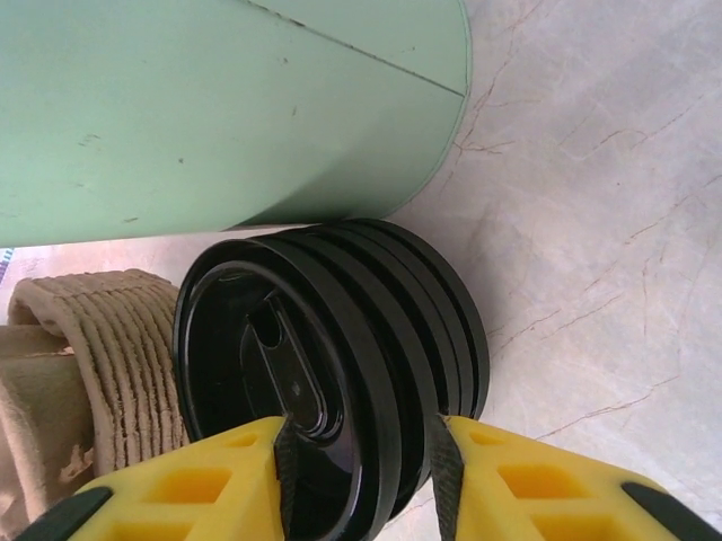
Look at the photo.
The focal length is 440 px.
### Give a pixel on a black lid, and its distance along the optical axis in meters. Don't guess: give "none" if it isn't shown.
column 254, row 361, 0.154 m

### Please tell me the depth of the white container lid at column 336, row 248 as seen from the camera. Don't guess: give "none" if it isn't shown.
none

